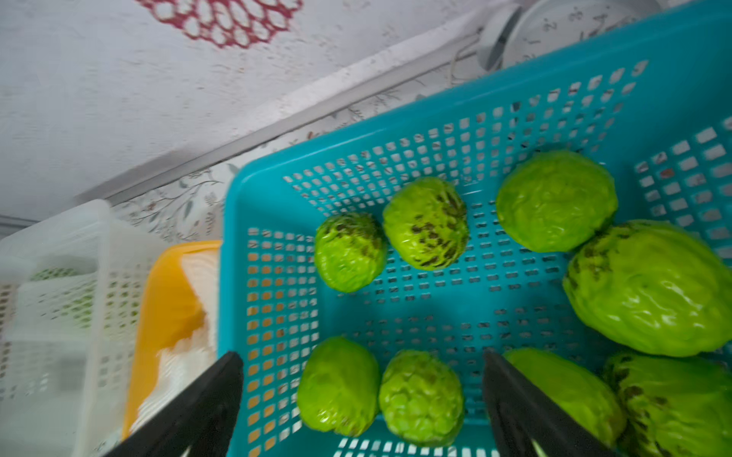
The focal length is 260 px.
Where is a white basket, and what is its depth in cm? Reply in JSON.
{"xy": [67, 318], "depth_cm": 29.2}
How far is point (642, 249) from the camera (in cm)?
14.2
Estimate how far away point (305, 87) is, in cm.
35.4
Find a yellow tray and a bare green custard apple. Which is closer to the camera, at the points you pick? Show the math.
Yellow tray: pixel (171, 310), depth ≈ 31.8 cm
Bare green custard apple: pixel (425, 213), depth ≈ 19.0 cm
Comparison: 19.0 < 31.8
Answer: bare green custard apple
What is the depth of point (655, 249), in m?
0.139
